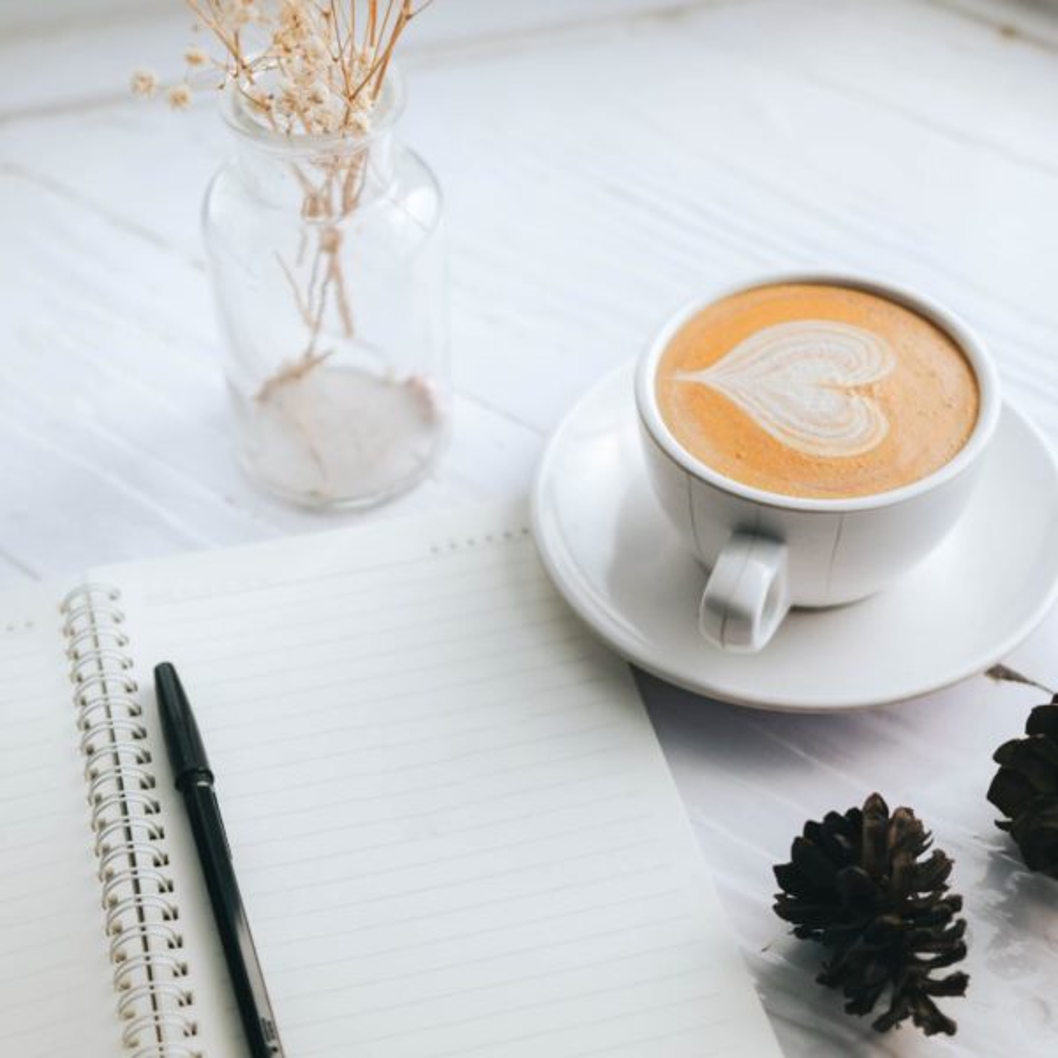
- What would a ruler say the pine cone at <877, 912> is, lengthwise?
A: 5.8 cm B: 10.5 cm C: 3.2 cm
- A
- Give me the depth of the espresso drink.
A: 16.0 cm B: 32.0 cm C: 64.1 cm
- C
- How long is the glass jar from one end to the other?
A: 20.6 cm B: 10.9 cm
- B
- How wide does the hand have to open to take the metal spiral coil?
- 1.7 cm
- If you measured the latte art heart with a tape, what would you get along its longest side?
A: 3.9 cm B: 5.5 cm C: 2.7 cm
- B
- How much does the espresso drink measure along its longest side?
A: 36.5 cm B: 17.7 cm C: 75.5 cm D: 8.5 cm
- D
